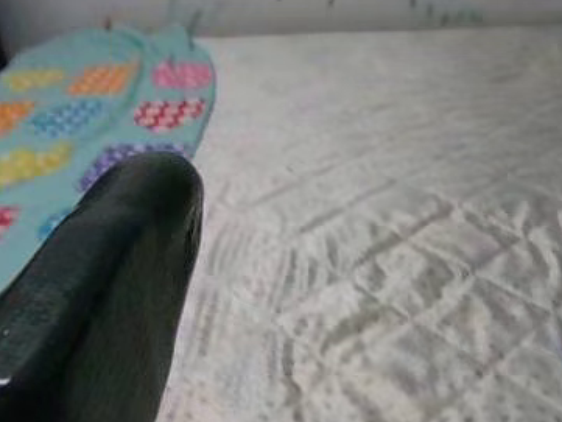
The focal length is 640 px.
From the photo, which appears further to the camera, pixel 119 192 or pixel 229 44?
pixel 229 44

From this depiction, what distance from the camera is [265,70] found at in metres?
1.256

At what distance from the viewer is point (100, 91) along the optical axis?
1.203 m

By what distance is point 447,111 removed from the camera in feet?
3.352

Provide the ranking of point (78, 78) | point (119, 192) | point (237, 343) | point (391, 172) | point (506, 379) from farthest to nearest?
point (78, 78) → point (391, 172) → point (237, 343) → point (506, 379) → point (119, 192)

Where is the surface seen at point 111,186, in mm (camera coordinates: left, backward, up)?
(23, -89, 4)

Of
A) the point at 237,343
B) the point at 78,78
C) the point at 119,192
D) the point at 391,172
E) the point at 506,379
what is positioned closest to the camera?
the point at 119,192

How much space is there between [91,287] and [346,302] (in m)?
0.608

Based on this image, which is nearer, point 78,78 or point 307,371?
point 307,371

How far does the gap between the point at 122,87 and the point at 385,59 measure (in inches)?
20.21

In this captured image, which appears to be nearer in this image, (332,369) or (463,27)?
(332,369)

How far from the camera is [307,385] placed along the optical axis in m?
0.584

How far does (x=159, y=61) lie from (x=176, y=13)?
0.813ft

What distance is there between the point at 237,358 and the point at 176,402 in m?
0.067

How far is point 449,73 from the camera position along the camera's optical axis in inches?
45.66

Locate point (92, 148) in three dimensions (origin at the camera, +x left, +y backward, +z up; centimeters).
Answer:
(28.9, -102.1, 9.9)

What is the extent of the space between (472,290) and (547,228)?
0.496 ft

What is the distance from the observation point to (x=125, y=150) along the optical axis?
101.0 centimetres

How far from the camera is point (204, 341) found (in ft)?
2.124

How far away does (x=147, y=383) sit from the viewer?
8.5 cm

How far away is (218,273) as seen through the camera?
2.412ft

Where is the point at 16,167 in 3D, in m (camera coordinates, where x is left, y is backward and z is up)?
(0.390, -0.995, 0.067)

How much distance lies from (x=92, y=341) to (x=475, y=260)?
671 millimetres
